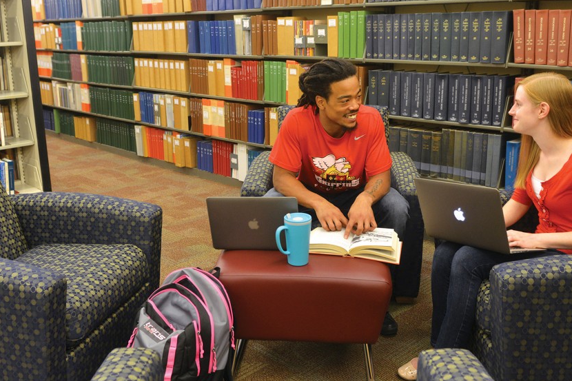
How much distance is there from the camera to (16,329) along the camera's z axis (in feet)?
5.07

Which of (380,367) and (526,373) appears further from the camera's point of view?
(380,367)

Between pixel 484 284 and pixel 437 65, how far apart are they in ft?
6.60

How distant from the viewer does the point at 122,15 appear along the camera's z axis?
17.8 feet

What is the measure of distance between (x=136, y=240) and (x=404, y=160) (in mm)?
1265

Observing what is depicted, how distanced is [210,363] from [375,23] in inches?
95.6

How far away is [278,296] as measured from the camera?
1812 mm

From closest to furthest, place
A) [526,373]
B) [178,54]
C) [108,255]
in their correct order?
[526,373]
[108,255]
[178,54]

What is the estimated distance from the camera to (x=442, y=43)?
10.3 ft

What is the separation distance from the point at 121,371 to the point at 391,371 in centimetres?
123

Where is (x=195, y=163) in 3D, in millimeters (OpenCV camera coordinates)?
(-765, -229, 5028)

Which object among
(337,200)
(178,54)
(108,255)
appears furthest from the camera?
(178,54)

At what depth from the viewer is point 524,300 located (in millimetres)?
1399

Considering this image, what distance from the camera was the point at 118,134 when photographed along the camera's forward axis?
5.86m

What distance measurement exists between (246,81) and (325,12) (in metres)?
0.79

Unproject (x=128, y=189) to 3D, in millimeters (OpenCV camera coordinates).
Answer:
(-1213, -12, 4616)

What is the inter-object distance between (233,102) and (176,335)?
3.27 m

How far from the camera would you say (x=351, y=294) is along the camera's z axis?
1.78 metres

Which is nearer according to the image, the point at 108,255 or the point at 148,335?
the point at 148,335

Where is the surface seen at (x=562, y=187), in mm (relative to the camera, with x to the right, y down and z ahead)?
(820, -10, 1717)

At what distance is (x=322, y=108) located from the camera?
233 centimetres

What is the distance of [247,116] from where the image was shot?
14.4 feet

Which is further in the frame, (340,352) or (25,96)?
(25,96)
